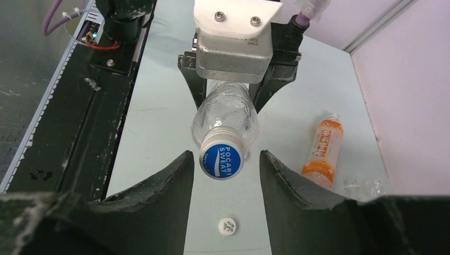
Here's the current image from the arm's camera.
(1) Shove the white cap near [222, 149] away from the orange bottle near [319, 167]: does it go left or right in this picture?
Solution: Left.
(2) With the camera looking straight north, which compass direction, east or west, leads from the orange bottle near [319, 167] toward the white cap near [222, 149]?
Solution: West.
